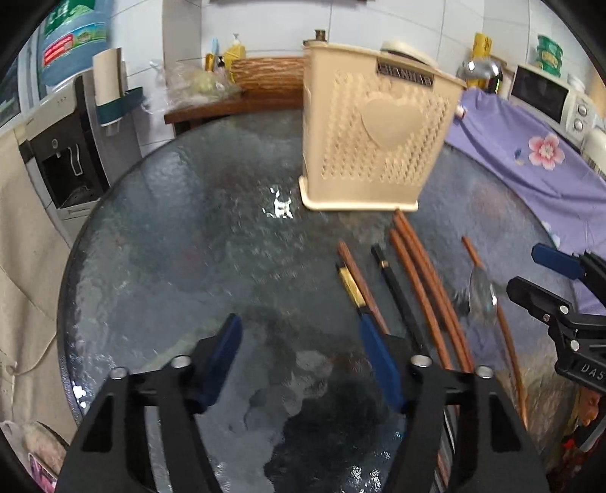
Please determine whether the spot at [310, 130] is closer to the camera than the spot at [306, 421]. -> No.
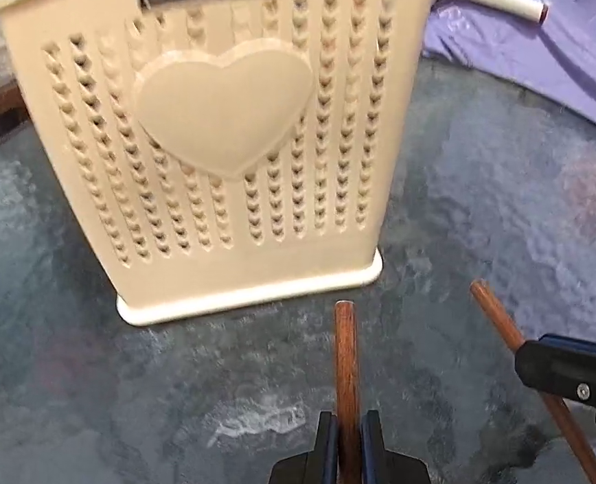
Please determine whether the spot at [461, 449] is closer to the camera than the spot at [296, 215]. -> Yes.
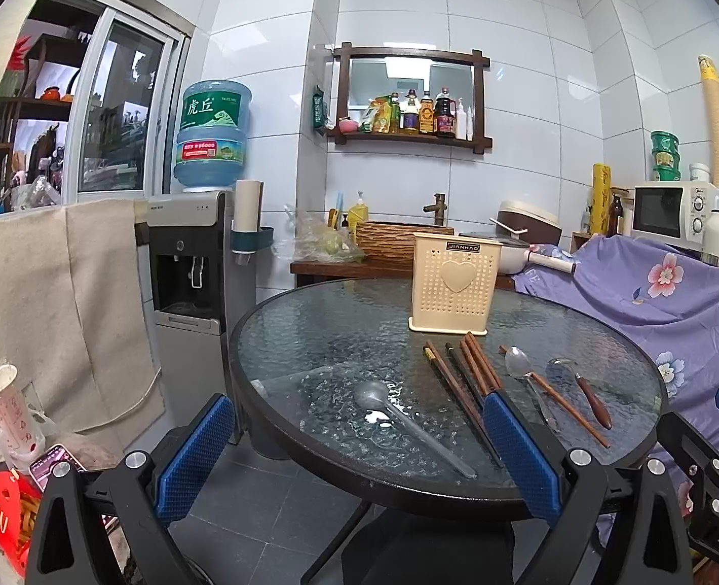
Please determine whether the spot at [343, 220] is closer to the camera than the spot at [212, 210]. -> No.
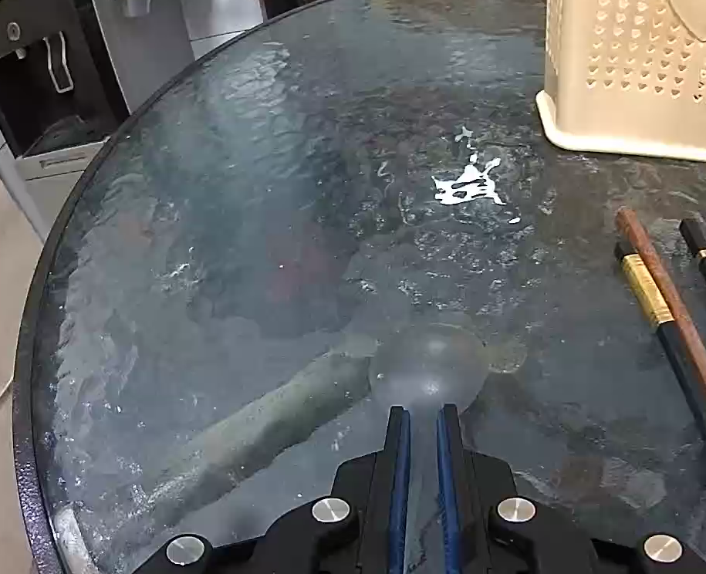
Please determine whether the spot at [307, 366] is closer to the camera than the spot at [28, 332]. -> Yes.
